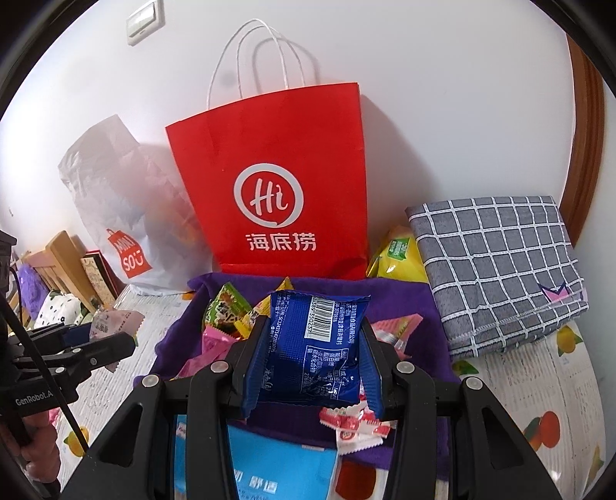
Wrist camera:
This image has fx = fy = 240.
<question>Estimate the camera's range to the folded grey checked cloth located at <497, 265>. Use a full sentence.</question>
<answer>The folded grey checked cloth located at <497, 265> has a depth from the camera of 26.6 cm.</answer>
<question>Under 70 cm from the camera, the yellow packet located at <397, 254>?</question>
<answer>yes</answer>
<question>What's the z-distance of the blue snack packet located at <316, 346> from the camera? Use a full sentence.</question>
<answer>The image puts the blue snack packet located at <316, 346> at a depth of 10.2 cm.</answer>
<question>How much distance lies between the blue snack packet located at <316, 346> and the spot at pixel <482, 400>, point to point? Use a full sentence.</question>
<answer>distance from the blue snack packet located at <316, 346> to the spot at pixel <482, 400> is roughly 7.4 cm</answer>
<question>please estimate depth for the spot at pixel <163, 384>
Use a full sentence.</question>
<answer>The spot at pixel <163, 384> lies at roughly 6.4 cm from the camera.</answer>
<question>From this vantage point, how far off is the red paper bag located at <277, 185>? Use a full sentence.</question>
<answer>The range from the camera to the red paper bag located at <277, 185> is 25.1 cm.</answer>
